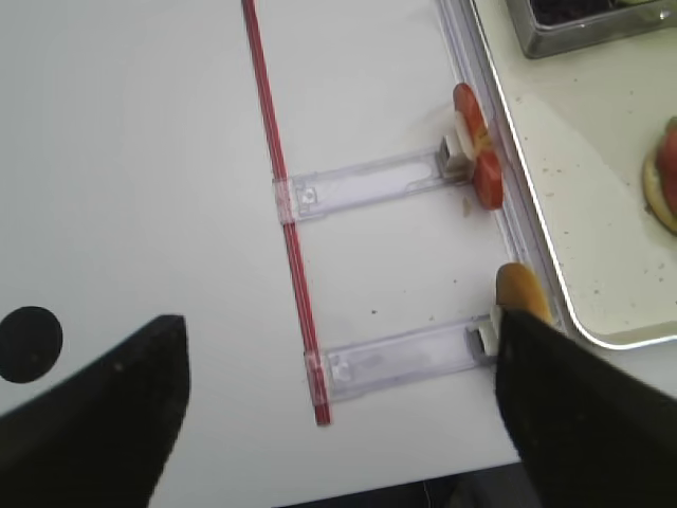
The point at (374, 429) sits 37.2 cm from the camera.
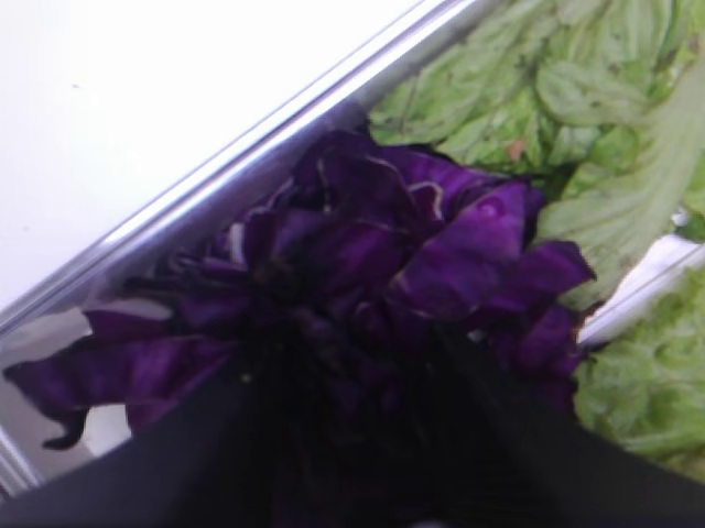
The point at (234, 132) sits 14.0 cm from the camera.
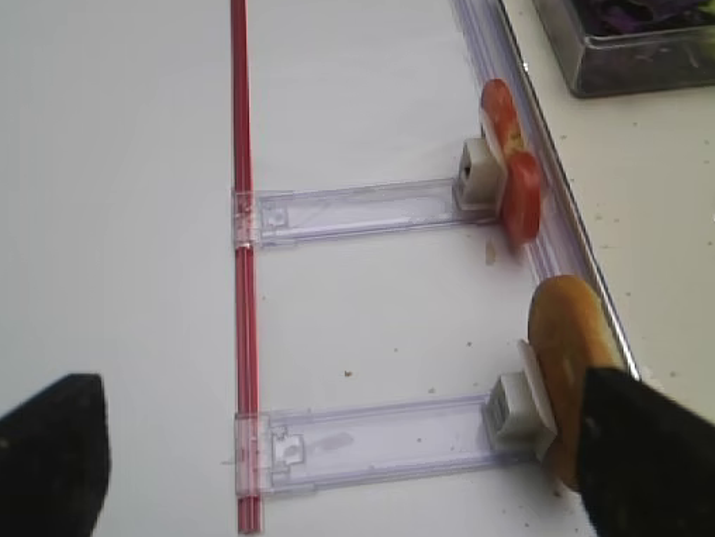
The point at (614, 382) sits 10.7 cm from the camera.
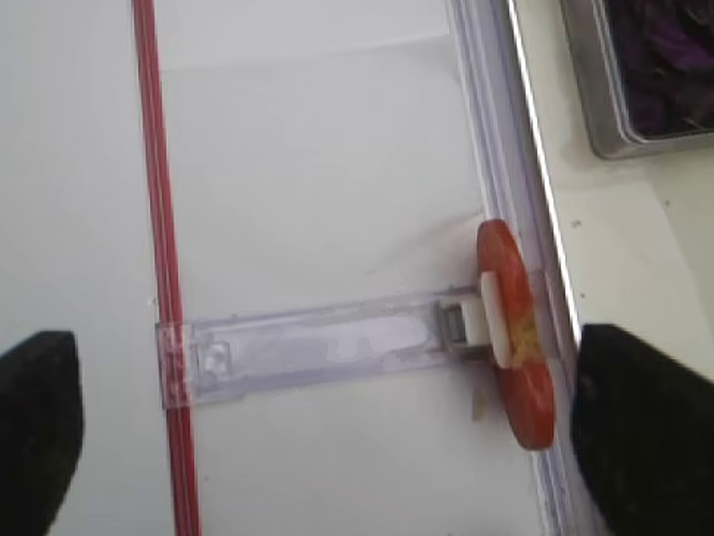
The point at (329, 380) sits 34.5 cm from the camera.
